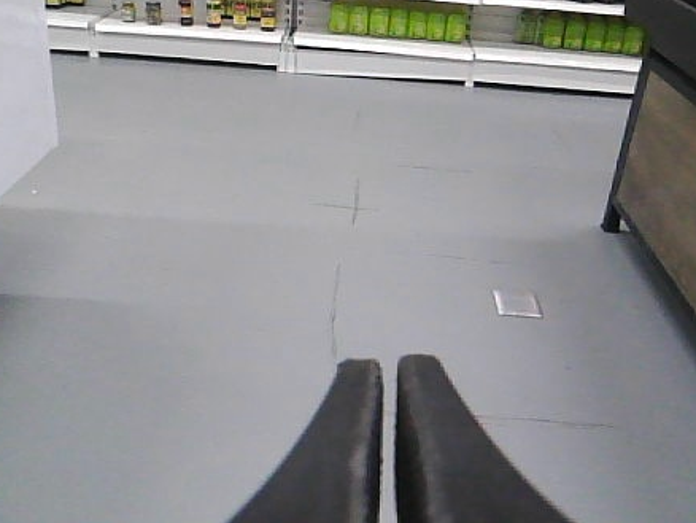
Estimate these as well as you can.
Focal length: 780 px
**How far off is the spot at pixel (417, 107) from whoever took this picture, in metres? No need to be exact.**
Roughly 3.5 m.

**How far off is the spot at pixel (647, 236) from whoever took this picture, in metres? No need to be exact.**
Roughly 2.1 m.

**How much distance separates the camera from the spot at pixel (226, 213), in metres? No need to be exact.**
Roughly 2.4 m.

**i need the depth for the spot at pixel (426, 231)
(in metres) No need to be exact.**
Roughly 2.4 m.

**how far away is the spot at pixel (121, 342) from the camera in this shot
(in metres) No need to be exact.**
Roughly 1.8 m.

